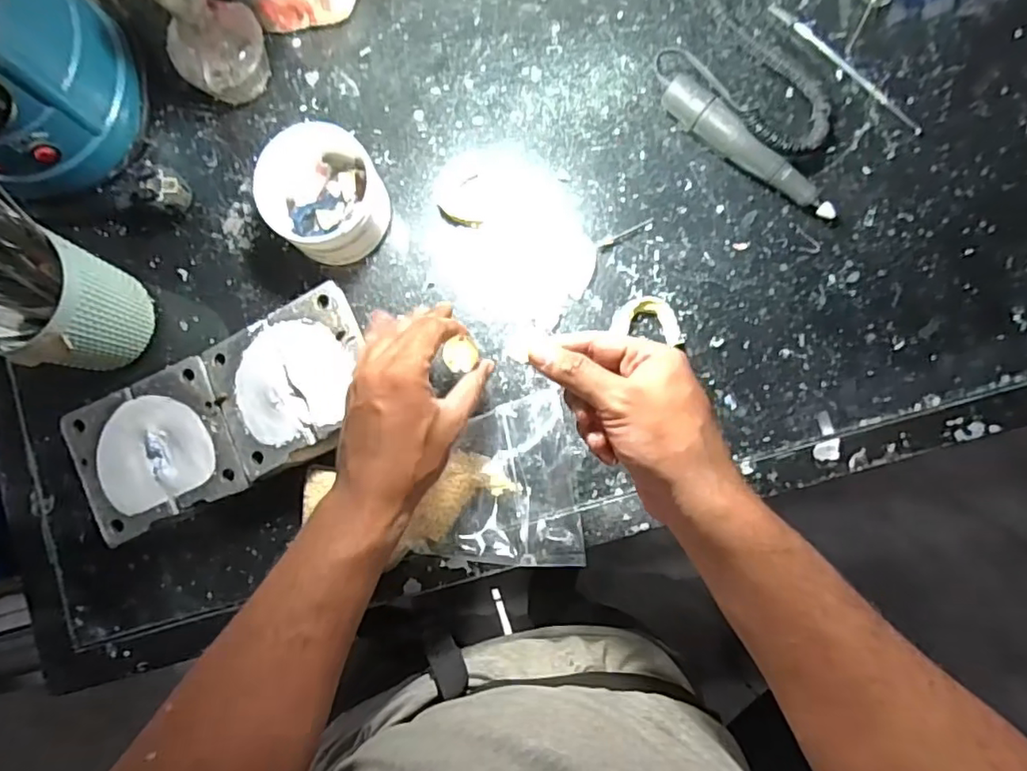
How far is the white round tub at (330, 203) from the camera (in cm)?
49.0
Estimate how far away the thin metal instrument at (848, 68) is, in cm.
49.2
